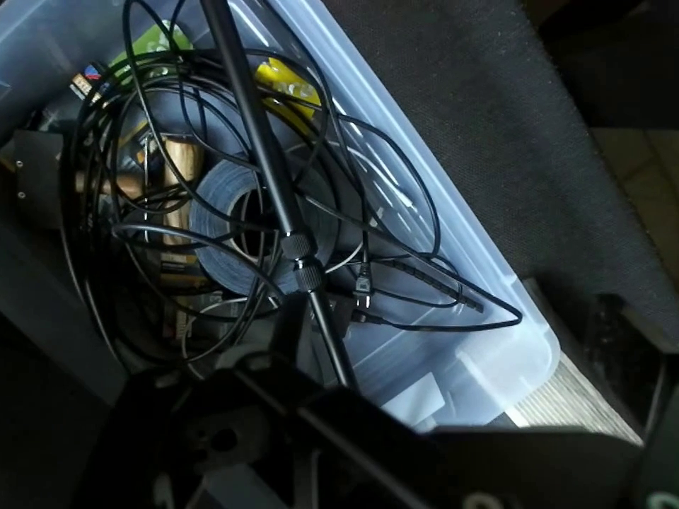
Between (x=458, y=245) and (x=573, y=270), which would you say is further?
(x=573, y=270)

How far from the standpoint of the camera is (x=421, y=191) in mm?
490

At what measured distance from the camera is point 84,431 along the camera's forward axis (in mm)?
449

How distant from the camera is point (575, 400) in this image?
0.557 metres

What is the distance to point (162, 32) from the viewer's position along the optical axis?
505 mm

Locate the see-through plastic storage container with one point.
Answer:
(508, 367)

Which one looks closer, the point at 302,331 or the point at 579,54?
the point at 302,331

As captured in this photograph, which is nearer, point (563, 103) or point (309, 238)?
point (309, 238)

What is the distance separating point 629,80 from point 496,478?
0.527 metres

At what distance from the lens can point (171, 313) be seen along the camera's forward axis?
0.597 metres

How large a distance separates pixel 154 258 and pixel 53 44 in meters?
0.226

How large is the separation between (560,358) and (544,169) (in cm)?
21.3

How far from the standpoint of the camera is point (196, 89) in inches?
19.79

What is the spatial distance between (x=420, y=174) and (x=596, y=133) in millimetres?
701

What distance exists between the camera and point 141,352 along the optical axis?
1.780ft

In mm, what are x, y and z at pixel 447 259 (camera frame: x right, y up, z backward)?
(113, -5, -542)

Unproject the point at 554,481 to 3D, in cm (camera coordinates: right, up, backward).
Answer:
(3.5, -3.7, -8.3)

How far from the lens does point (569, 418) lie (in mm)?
553
